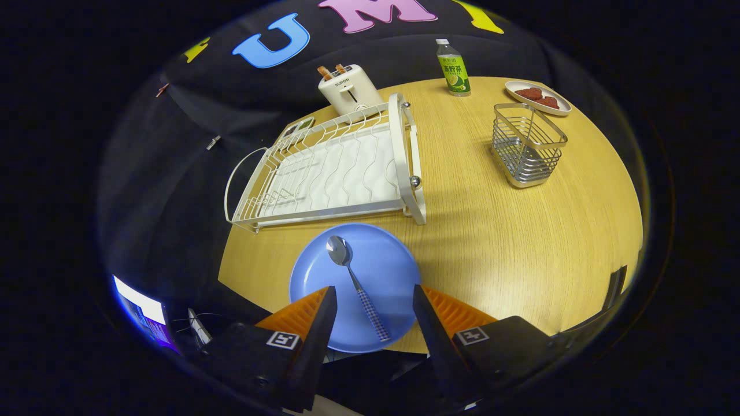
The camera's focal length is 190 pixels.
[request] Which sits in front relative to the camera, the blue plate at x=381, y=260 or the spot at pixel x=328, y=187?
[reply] The blue plate at x=381, y=260.
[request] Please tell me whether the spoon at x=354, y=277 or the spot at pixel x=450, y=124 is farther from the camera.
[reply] The spot at pixel x=450, y=124.
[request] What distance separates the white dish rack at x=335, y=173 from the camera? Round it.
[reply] 37 centimeters.
